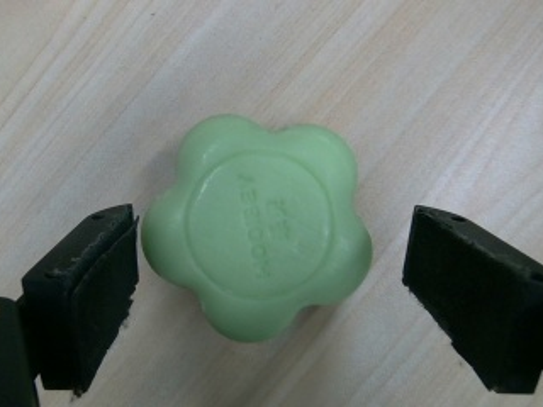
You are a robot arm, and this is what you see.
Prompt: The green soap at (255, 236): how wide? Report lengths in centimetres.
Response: Somewhere near 5.7 cm.

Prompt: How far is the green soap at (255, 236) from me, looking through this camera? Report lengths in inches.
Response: It's about 3.8 in away.

